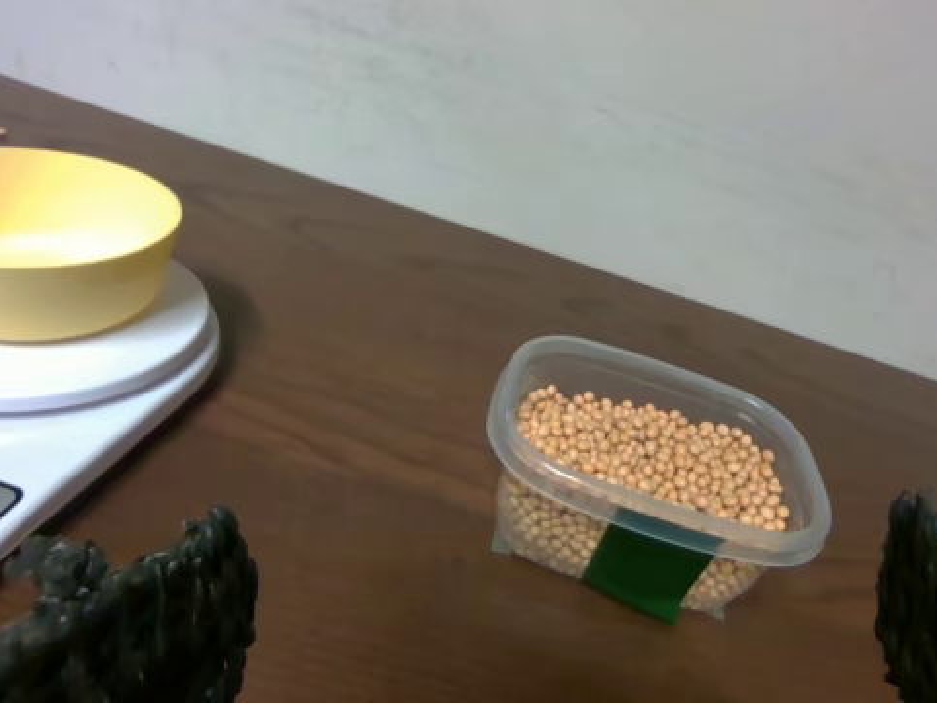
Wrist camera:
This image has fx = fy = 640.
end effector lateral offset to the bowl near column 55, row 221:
0.260 m to the left.
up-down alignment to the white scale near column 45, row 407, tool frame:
0.060 m down.
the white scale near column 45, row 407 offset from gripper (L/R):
0.214 m to the left.
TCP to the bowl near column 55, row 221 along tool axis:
0.249 m.
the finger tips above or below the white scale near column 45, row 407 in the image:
Below.
